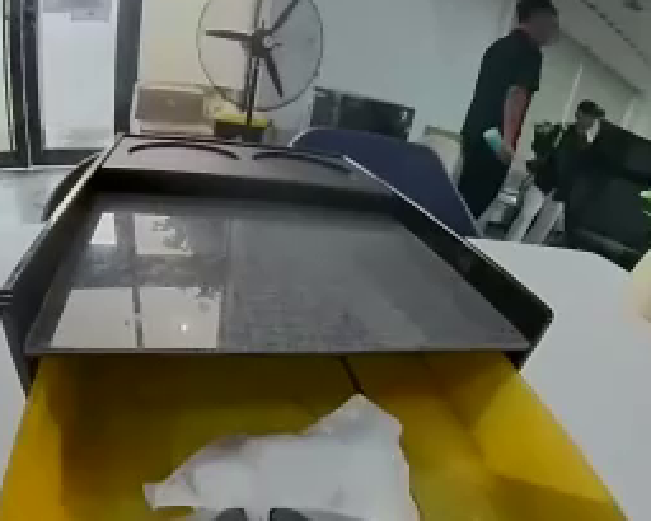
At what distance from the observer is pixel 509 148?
211.1 cm

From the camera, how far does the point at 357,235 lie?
21.9 centimetres

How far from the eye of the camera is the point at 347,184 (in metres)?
0.264

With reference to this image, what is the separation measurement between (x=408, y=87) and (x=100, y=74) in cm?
257.6

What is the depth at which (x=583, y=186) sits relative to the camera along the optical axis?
4.048 ft

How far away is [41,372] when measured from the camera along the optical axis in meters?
0.099

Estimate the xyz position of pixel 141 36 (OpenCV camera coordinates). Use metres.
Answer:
(-1.315, -1.745, 2.538)

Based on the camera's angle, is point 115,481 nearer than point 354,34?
Yes

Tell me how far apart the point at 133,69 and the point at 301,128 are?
1.371m

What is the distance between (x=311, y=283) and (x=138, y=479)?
105mm

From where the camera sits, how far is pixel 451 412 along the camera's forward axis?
0.591ft

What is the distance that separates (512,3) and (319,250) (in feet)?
14.824

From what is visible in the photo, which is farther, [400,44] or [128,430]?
[400,44]

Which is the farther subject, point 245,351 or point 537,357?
point 537,357

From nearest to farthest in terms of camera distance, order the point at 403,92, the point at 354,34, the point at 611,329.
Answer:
the point at 611,329 < the point at 354,34 < the point at 403,92

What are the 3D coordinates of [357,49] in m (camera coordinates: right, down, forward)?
(0.295, -1.743, 3.064)

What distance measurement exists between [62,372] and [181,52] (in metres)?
3.259

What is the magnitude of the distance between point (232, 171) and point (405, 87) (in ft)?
11.859

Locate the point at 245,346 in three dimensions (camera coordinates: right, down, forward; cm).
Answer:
(-2.6, 2.9, 12.3)

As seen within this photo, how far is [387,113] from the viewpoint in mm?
2593

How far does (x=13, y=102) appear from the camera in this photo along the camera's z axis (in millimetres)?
2259

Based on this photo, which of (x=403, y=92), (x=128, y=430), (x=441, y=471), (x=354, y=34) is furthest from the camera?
(x=403, y=92)

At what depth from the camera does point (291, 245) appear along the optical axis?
18.8 cm
